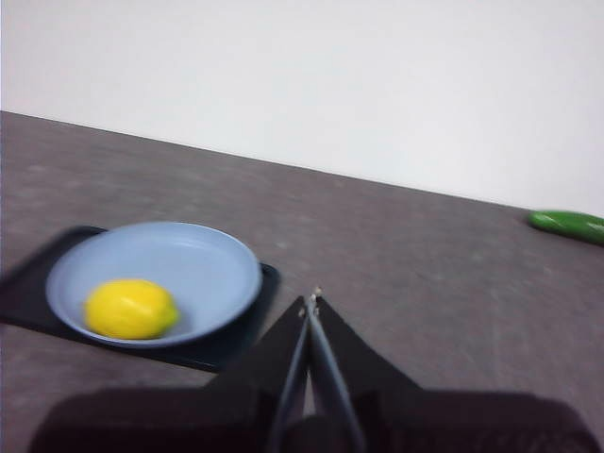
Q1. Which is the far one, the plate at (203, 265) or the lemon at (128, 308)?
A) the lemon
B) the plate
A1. B

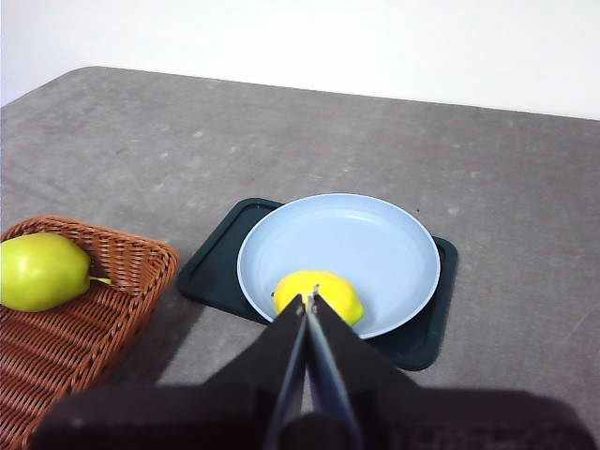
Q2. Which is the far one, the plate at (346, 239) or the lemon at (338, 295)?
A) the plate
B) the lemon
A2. A

